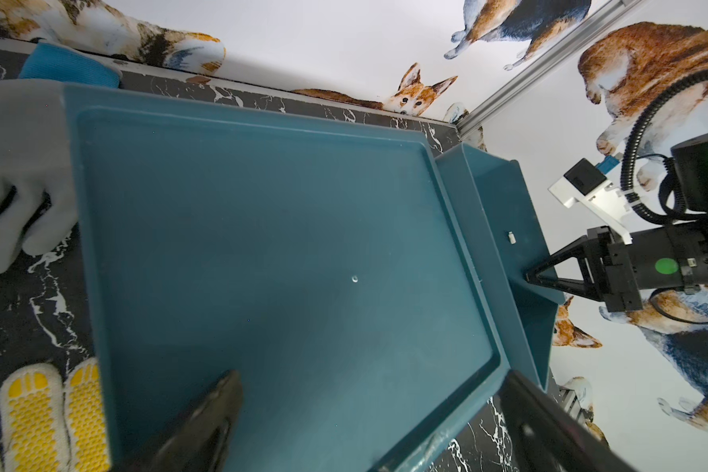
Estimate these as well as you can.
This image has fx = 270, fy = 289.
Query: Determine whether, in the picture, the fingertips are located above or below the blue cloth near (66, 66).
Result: below
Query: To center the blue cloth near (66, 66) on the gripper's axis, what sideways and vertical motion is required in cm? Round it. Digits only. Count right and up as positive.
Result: (-30, +11)
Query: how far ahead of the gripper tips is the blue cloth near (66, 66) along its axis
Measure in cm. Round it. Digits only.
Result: 24
